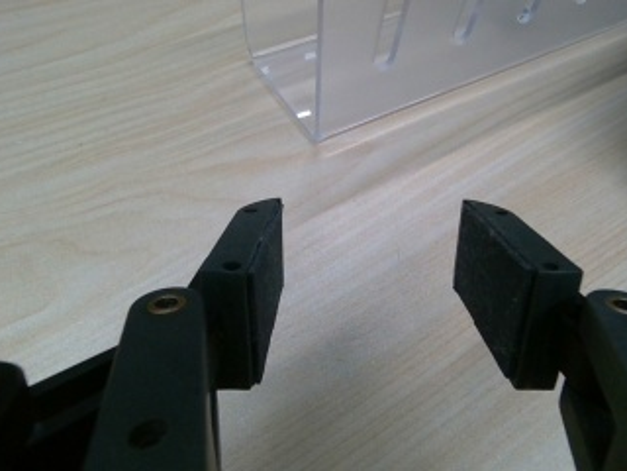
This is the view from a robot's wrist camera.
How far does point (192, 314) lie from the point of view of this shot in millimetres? 70
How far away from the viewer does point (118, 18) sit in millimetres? 225
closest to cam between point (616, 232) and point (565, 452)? point (565, 452)
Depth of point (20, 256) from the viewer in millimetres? 148
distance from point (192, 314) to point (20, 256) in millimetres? 111
